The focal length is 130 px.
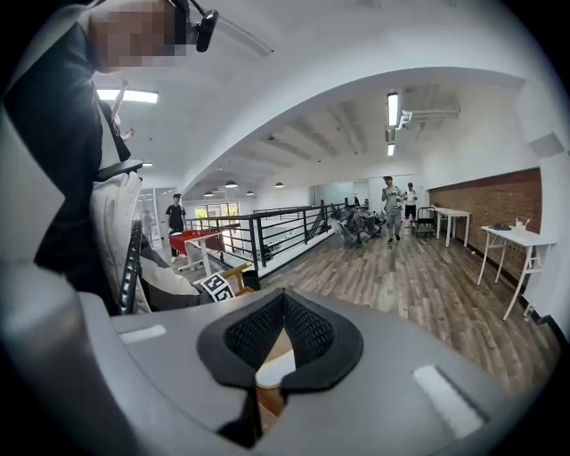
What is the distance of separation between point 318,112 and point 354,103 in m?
0.952

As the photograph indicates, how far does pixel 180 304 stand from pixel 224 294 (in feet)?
0.425

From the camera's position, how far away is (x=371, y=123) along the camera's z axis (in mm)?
3045

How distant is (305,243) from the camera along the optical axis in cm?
332.0

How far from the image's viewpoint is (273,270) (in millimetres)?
2184

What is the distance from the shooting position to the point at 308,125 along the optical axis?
358.1 centimetres

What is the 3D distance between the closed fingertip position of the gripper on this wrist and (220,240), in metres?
2.211

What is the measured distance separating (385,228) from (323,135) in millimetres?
4086

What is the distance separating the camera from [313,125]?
3575 millimetres

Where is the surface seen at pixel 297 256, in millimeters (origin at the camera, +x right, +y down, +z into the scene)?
(259, 734, 2740)

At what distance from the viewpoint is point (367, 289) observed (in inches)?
55.75

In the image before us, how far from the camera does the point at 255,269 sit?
2059 mm

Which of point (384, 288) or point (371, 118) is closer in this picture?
point (384, 288)

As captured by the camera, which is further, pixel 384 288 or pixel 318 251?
pixel 318 251

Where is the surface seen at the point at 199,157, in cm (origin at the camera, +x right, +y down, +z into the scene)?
(-234.1, -175.3, 306.2)

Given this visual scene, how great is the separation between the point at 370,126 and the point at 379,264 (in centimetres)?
403.0

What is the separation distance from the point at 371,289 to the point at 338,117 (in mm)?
4000

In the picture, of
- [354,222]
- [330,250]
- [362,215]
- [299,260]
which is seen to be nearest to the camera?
[299,260]

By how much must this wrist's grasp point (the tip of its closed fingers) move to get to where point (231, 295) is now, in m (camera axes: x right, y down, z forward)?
(-0.162, 0.175, 0.263)

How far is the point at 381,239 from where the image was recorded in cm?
325.4

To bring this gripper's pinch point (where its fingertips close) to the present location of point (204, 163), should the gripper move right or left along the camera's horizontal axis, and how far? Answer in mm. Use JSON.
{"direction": "left", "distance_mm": 1943}

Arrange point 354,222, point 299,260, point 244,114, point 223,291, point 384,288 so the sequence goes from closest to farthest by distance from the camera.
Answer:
point 223,291
point 384,288
point 244,114
point 299,260
point 354,222

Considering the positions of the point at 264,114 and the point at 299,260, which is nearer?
the point at 264,114

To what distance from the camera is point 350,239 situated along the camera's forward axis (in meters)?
2.930

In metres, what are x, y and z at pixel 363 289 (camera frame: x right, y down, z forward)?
(0.992, 0.852, 1.454)

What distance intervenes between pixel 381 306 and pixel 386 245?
2188 millimetres

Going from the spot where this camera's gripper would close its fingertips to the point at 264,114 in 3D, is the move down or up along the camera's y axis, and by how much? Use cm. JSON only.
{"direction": "up", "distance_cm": 143.4}
